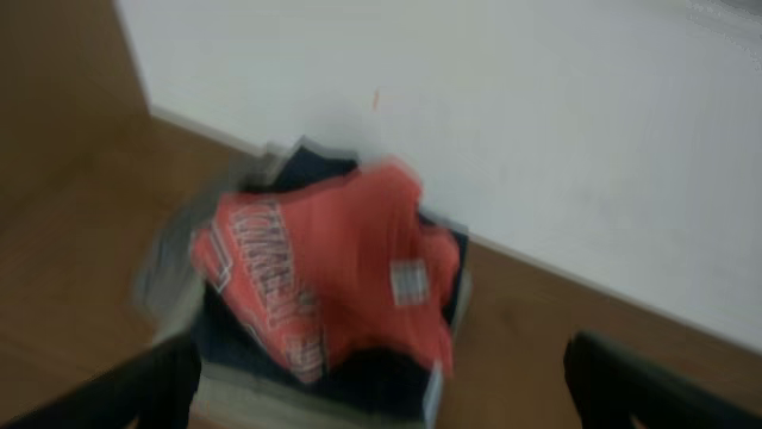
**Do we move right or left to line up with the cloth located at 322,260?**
Left, judging by the image.

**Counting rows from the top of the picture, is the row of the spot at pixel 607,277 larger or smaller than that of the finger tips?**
The row number is smaller for the spot at pixel 607,277.

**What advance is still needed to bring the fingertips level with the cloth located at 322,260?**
That'd be 0.234 meters.

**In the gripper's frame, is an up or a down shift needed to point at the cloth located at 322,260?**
It's down.

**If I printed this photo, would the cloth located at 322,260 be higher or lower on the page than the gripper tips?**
In the photo, the cloth located at 322,260 appears higher than the gripper tips.

